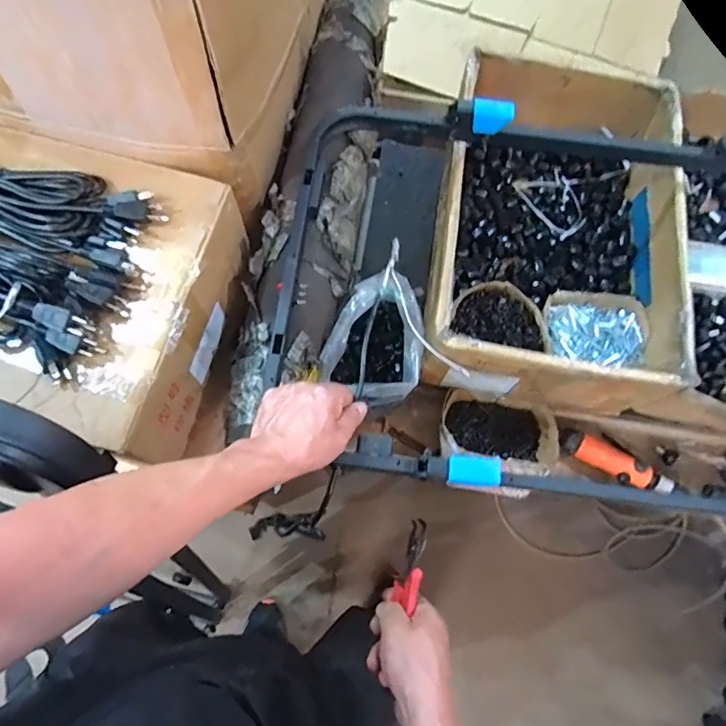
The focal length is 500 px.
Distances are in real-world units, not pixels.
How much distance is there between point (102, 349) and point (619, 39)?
2.261m

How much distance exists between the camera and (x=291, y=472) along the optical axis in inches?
19.11

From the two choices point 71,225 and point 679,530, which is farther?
point 679,530

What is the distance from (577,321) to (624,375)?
0.159 m

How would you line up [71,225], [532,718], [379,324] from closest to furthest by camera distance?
[71,225], [379,324], [532,718]

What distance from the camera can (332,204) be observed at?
678 millimetres

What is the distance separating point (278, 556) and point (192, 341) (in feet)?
2.935

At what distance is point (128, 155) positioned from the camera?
0.603m

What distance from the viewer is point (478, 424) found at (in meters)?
0.757

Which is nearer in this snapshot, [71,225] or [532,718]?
[71,225]

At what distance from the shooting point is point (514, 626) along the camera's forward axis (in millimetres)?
1311

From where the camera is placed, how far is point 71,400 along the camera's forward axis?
51.9 cm

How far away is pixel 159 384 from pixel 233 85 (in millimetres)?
331

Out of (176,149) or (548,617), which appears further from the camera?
(548,617)

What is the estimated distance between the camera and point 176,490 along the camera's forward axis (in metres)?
0.409

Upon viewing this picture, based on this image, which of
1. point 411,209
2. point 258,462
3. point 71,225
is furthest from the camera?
point 411,209

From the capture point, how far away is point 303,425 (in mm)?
503

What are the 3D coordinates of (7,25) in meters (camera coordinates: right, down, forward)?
(-0.344, -0.327, 0.482)

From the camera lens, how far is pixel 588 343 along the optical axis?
765 mm

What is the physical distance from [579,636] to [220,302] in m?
1.252

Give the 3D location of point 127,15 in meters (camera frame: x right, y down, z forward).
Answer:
(-0.215, -0.316, 0.454)

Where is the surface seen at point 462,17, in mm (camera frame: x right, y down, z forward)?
(355, -1237, 1784)

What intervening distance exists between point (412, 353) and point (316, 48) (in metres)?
0.510
